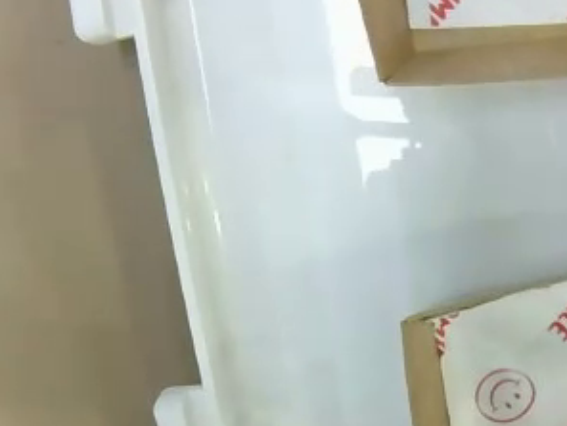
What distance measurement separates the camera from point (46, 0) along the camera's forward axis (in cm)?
20.2

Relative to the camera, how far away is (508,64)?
15.8 cm

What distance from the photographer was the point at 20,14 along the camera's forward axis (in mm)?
205

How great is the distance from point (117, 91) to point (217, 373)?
88 mm

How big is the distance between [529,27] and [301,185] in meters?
0.075

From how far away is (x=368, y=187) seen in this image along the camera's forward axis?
0.621 ft

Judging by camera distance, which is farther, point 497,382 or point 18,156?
point 18,156

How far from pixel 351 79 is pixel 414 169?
0.098ft

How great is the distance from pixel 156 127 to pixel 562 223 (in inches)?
4.44

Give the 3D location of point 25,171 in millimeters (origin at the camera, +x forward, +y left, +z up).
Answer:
(214, 83, 14)

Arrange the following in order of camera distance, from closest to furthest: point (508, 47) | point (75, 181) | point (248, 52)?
point (508, 47) → point (248, 52) → point (75, 181)

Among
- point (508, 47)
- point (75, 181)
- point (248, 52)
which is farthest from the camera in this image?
point (75, 181)

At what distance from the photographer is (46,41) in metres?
0.205

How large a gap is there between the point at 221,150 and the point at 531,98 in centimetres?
8.6

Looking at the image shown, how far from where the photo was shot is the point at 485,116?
0.180m

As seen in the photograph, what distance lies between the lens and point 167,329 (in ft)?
0.705

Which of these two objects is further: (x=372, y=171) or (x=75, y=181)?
(x=75, y=181)

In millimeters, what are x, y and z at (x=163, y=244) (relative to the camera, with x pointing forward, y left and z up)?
(210, 37, -9)

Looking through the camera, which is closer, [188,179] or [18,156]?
[188,179]

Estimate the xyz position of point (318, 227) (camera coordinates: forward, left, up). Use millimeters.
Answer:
(193, -10, -4)

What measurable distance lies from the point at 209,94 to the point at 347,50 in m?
0.040

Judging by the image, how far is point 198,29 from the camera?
188 millimetres

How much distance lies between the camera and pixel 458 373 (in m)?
0.194
